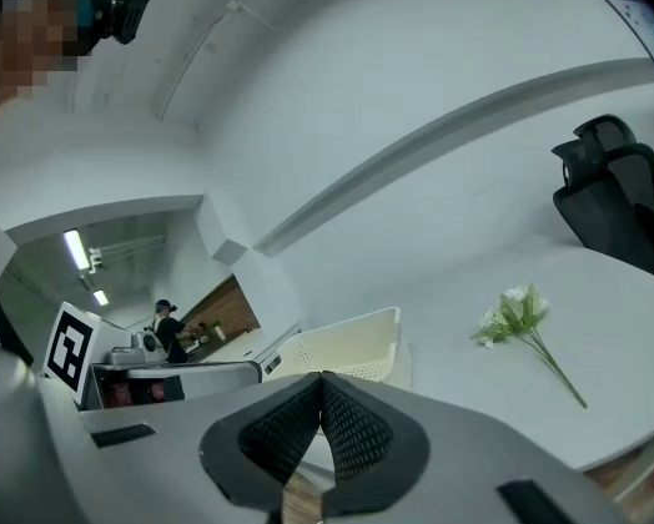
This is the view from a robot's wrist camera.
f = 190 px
Pixel (453,261) and pixel (488,260): which of them is farther from the lens? Answer in JSON. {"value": "pixel (453,261)"}
How far is pixel (340,298) located from pixel (182,160)? In m, please. Answer in JSON. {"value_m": 1.9}
What depth does the camera see pixel (182,160) at? In m, please. Answer in JSON. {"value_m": 1.4}
What's the distance to pixel (340,298) from the camera position? In m, please. Answer in JSON. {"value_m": 1.4}
Give me the depth of pixel (262,313). In m, please. Answer in JSON. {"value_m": 1.7}
Depth-wise, pixel (313,301) or pixel (428,151): which comes first? Answer in JSON. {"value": "pixel (428,151)"}
Estimate the distance that separates pixel (262,313) and pixel (453,261). In m, please. Answer in JSON. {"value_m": 1.6}
